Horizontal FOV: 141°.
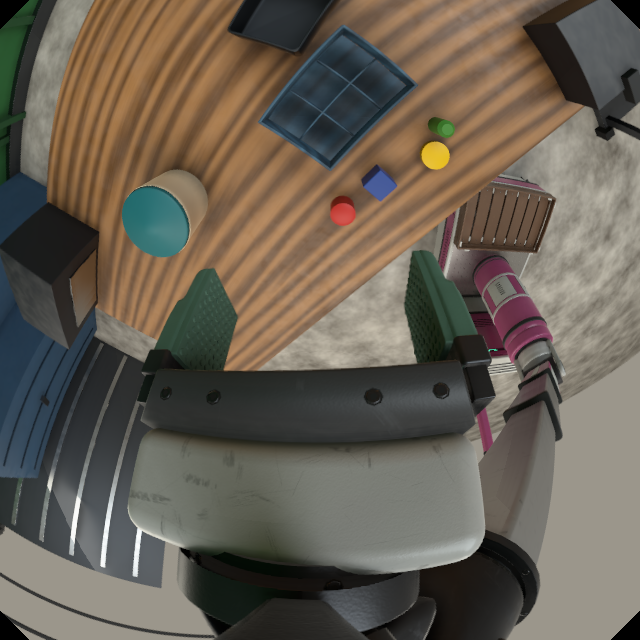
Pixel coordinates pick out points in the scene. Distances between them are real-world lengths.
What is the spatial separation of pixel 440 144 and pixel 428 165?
1.92 inches

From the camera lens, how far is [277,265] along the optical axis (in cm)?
60.9

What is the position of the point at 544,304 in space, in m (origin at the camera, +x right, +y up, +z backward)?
(1.949, 0.135, -1.669)

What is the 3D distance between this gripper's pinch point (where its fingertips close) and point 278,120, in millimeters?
400

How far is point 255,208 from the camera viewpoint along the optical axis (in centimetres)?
49.6

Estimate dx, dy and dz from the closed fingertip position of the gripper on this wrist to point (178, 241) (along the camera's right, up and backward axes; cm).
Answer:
(-26.0, 12.9, -29.1)

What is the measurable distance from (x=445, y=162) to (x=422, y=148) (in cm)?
5.2

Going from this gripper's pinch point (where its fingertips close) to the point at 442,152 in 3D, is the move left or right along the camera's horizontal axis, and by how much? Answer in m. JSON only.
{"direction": "right", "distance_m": 0.225}

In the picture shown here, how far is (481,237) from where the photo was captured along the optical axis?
1.039m

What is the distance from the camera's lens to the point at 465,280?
126.3 centimetres

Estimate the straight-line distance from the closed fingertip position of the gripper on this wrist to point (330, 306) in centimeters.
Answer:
58.0

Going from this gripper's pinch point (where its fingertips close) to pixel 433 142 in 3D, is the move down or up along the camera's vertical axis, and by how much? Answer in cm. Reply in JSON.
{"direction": "up", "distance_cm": 30.0}

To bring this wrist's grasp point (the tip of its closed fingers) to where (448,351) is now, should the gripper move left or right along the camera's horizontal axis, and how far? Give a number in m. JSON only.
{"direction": "right", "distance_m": 0.047}

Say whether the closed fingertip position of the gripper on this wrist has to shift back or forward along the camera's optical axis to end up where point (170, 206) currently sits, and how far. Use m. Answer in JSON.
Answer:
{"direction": "forward", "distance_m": 0.236}

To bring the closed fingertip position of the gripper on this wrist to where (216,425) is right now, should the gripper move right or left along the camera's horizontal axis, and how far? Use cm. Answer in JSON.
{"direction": "left", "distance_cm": 2.4}

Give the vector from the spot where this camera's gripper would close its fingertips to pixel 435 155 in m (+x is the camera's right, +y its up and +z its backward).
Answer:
(0.213, 0.281, -0.244)

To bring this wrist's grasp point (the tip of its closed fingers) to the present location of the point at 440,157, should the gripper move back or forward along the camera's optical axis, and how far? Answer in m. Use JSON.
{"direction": "forward", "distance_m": 0.246}

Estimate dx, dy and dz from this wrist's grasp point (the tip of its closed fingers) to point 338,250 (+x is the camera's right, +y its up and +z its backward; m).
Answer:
(0.045, 0.139, -0.441)

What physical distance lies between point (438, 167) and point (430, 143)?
0.165 feet

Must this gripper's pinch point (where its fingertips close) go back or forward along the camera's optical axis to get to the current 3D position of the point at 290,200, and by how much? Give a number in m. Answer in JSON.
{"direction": "forward", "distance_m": 0.353}
